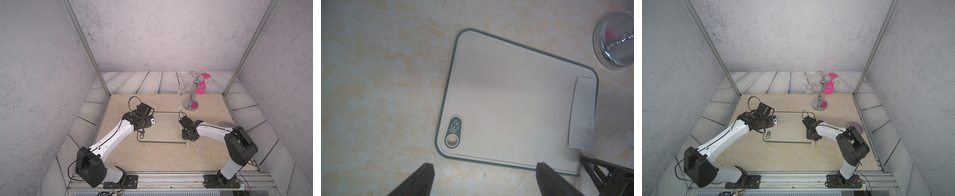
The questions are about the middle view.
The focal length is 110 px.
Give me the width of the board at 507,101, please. Somewhere near 0.284 m.
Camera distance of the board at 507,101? The depth is 0.267 m.
